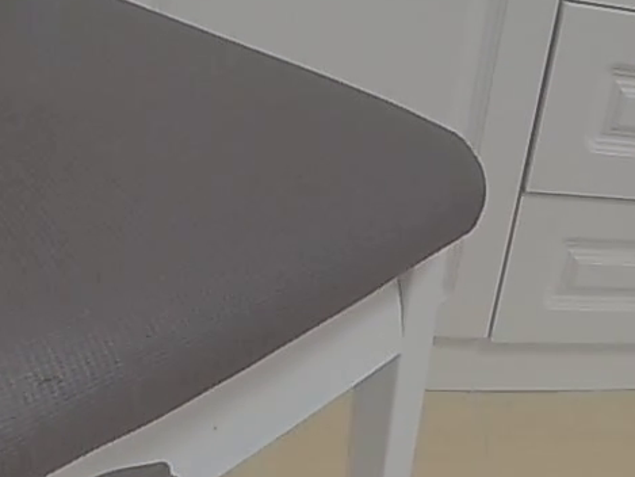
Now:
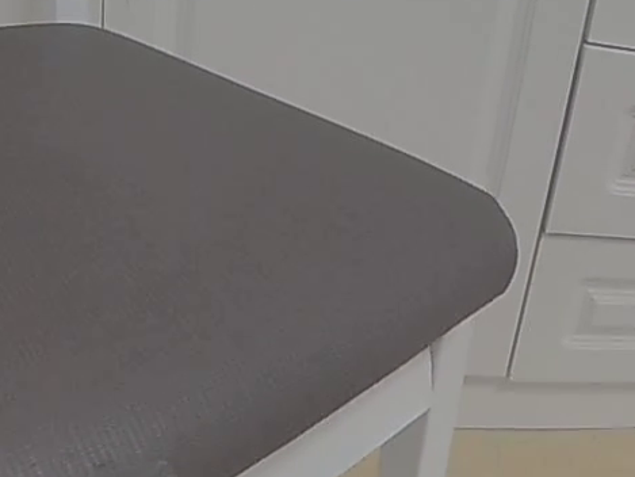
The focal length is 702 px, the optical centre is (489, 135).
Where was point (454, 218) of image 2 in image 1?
[424, 156]
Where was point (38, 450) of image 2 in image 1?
out of view
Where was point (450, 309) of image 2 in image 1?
[415, 242]
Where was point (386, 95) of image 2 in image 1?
[364, 52]
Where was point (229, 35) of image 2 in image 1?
out of view
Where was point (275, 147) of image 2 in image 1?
[245, 88]
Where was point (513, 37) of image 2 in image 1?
out of view
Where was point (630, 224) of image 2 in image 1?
[610, 183]
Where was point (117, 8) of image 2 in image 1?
out of view
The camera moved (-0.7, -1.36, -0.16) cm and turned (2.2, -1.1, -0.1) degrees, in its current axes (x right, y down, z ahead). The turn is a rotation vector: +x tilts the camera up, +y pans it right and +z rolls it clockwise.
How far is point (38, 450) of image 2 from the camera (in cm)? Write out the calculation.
Same point in image 1: out of view, so can't triangulate
Depth ≈ 12.0 cm
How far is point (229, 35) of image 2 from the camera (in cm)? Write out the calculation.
Same point in image 1: out of view, so can't triangulate
Depth ≈ 54.4 cm
